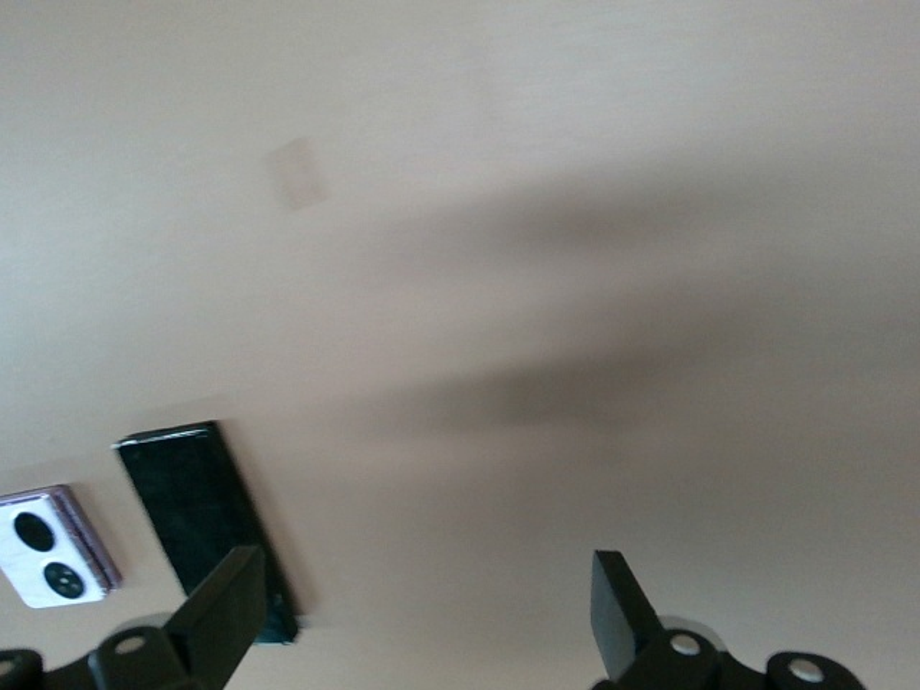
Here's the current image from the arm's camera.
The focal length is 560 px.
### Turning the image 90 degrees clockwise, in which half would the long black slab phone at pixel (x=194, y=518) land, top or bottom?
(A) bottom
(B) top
B

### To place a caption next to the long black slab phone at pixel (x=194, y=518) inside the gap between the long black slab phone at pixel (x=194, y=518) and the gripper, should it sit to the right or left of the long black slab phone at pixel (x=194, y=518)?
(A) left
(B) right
B

